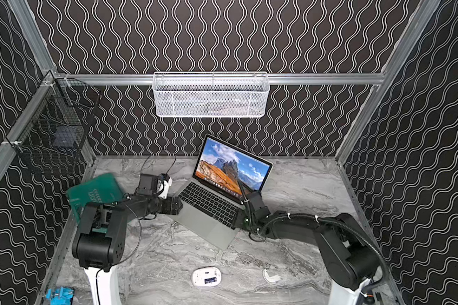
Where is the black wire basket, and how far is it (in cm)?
(56, 128), 99.0 cm
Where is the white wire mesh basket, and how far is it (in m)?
(202, 94), 1.042 m
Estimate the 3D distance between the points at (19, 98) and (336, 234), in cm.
93.9
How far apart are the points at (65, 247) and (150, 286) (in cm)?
37.0
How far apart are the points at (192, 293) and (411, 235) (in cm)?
71.7
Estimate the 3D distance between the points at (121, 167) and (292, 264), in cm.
82.5
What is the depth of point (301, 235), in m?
0.606
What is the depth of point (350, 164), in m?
1.202
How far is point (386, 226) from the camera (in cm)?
94.8
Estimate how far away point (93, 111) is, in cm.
109.0
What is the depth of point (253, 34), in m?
0.869
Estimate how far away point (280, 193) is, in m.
1.106
